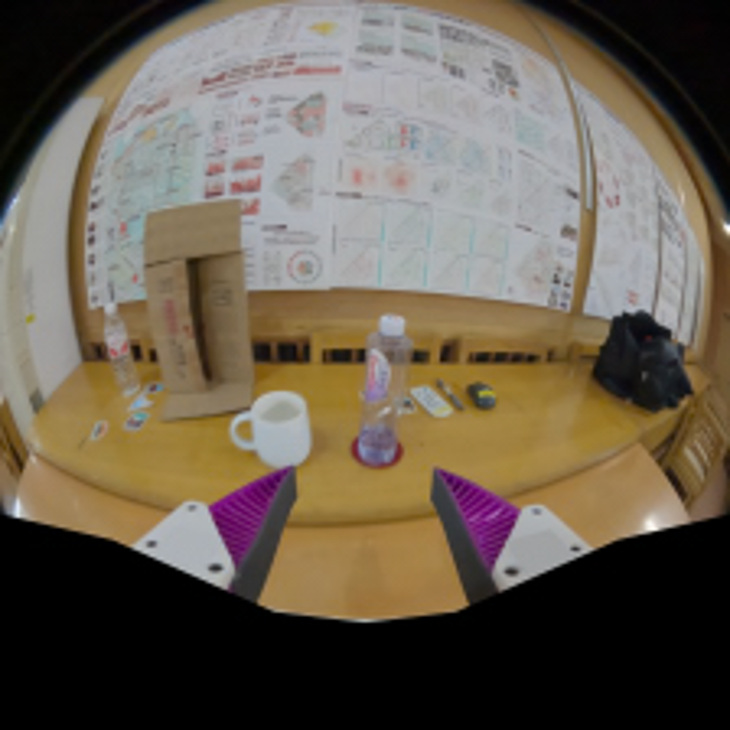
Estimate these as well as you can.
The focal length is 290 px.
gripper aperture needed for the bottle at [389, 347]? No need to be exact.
Looks like 2 in.
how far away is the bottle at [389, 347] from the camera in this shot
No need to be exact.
14 in from the camera.
